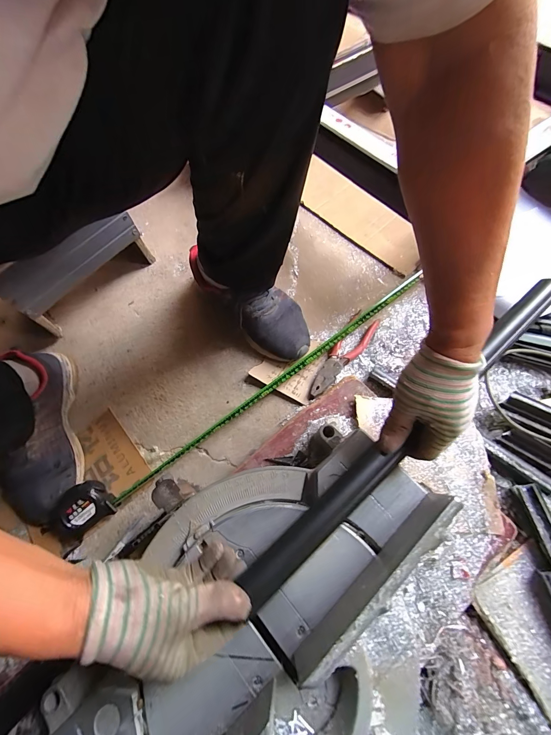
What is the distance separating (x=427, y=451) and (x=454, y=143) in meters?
0.28

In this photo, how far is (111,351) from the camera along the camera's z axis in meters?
0.58

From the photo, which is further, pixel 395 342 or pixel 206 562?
pixel 395 342

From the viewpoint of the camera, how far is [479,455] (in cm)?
44.7

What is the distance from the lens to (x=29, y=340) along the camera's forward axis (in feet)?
1.93

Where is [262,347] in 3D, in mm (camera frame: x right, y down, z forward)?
(-22, -36, 530)

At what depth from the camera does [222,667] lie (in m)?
0.31

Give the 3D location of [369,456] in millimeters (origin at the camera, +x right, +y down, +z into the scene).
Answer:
(111, 105, 352)

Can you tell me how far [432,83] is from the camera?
0.22 meters

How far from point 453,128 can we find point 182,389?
1.614ft

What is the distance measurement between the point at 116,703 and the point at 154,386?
397mm

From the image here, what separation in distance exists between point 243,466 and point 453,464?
12.29 inches

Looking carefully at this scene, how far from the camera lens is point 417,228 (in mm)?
280

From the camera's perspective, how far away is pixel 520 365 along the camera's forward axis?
52.3 centimetres

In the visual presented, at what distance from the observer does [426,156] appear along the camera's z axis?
242 mm

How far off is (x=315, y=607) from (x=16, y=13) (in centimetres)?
50.6

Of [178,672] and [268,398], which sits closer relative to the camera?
[178,672]

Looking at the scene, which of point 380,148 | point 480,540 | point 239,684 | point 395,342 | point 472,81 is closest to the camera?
point 472,81

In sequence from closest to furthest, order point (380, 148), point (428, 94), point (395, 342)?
point (428, 94), point (380, 148), point (395, 342)

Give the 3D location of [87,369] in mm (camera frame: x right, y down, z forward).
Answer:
(-359, 3, 570)

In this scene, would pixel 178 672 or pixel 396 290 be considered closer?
pixel 178 672

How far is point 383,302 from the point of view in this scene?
571 millimetres

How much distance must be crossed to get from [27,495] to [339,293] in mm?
621
